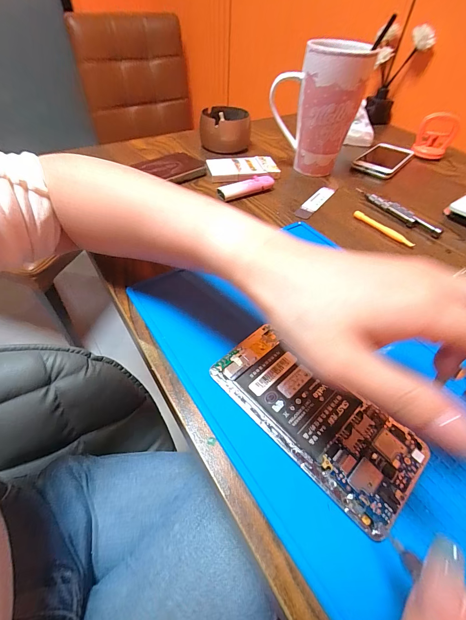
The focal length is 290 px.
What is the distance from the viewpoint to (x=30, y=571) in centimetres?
25.5

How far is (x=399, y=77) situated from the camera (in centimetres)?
60.2

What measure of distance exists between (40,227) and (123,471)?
1.035 ft

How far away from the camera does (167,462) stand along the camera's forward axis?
399 millimetres

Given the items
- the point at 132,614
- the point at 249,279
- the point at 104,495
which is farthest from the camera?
the point at 104,495

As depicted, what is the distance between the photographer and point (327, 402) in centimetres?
20.7

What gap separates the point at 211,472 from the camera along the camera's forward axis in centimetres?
18.1

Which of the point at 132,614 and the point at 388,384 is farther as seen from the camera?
the point at 132,614

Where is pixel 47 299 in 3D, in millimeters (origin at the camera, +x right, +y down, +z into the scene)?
(-529, -30, 834)

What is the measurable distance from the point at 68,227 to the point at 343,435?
0.863 ft

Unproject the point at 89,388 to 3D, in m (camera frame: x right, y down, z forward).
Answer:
(-0.231, 0.127, 0.471)

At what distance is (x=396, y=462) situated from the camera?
0.587 ft

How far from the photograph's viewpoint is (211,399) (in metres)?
0.210

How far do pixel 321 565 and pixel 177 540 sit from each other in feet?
0.573

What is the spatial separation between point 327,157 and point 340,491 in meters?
0.437

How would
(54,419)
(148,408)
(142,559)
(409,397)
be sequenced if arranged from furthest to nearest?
(148,408), (54,419), (142,559), (409,397)

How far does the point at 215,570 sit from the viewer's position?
0.253 m

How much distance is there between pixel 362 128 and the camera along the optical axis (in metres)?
0.548

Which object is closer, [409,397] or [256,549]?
[409,397]

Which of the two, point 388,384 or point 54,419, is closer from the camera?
point 388,384

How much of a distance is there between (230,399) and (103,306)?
4.626 feet

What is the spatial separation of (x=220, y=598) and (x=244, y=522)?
147 mm

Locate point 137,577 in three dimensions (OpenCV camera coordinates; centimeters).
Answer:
(-8.8, 24.6, 26.9)
